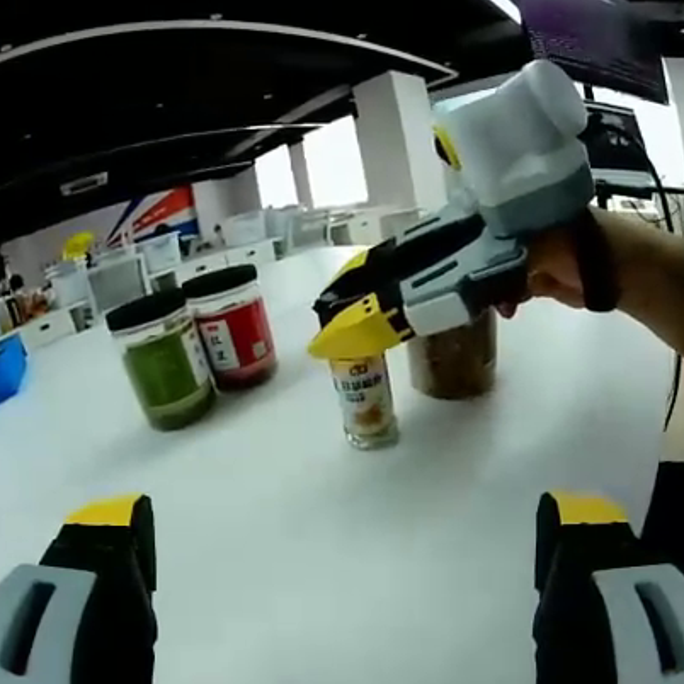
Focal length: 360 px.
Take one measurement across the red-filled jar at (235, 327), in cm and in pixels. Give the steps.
Physical size ≈ 12.6 cm
Edge pixels: (217, 271), (254, 384)
Size in pixels = sqrt((254 - 217)^2 + (384 - 271)^2) = 119 px
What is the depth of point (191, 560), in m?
0.17
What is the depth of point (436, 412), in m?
0.28
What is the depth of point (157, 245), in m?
2.14
